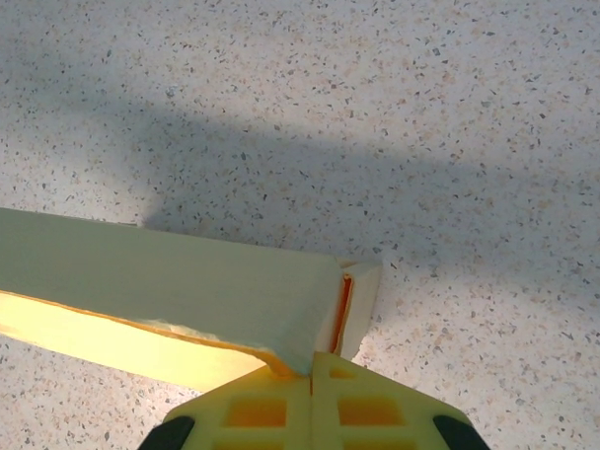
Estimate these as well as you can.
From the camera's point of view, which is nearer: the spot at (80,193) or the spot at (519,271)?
The spot at (519,271), I think.

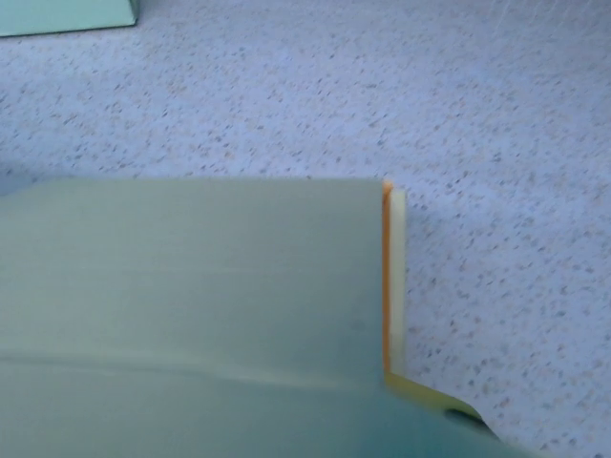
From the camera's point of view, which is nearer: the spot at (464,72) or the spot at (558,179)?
The spot at (558,179), I think.

